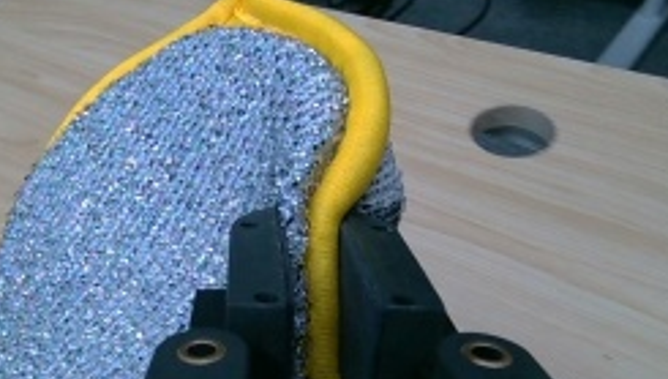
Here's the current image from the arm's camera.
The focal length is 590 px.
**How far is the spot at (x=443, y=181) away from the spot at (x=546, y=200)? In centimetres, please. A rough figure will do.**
6 cm

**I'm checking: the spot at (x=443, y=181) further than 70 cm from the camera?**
no

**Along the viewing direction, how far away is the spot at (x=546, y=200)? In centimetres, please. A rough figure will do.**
34 cm

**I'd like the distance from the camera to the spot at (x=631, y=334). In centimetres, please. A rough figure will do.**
28 cm

